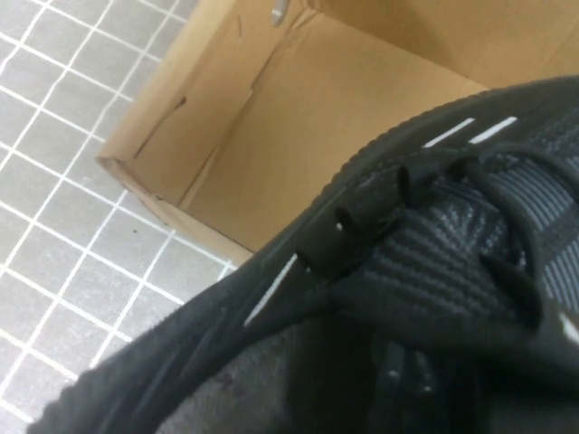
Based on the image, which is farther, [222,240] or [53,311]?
[53,311]

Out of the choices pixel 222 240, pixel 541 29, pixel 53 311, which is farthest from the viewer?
pixel 53 311

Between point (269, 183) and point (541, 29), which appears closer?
point (541, 29)

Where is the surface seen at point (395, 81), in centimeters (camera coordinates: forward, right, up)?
(41.5, 8.6, 10.7)

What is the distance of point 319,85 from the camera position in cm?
41.7

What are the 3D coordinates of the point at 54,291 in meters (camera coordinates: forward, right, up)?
(0.394, -0.163, -0.049)

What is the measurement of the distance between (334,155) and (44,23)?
0.864 ft

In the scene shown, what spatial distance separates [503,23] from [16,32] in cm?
37.2

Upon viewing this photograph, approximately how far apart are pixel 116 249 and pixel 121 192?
0.04m

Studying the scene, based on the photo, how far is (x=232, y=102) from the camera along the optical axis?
0.40 m

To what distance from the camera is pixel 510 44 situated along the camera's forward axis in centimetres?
35.7

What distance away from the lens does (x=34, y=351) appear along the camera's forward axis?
38.5 cm

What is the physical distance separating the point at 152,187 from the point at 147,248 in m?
0.08

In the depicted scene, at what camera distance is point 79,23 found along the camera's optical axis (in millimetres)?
448

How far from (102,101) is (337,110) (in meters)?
0.18

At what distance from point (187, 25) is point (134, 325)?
0.21 metres

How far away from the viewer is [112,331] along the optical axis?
15.14 inches

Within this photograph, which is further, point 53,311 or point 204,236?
point 53,311

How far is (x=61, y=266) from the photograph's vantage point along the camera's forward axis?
39.8 centimetres

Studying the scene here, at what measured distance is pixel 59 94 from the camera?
0.43m

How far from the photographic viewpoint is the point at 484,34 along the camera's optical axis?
362 millimetres

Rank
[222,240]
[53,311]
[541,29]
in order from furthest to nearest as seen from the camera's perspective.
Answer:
[53,311] > [541,29] > [222,240]

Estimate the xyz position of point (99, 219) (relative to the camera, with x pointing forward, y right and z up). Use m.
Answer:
(0.406, -0.136, 0.003)
